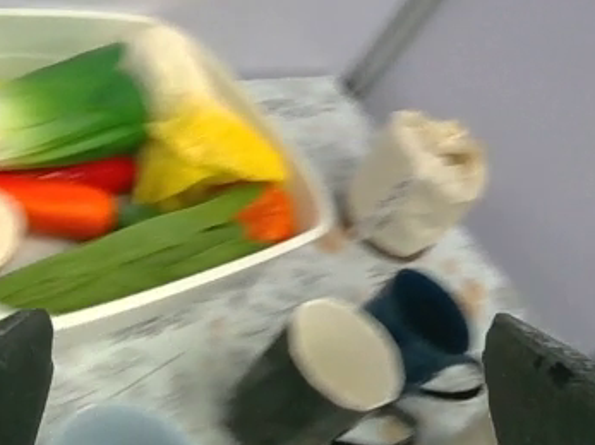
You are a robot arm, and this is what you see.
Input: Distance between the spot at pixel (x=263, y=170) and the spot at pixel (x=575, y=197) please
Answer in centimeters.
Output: roughly 47.1 cm
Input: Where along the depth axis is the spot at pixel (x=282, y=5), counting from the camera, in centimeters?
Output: Depth: 81.4 cm.
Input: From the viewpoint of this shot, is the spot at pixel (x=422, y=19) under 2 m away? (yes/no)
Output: Yes
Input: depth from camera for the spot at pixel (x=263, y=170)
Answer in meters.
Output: I'd estimate 0.599 m.
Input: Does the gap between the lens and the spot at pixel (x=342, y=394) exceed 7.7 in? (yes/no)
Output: Yes
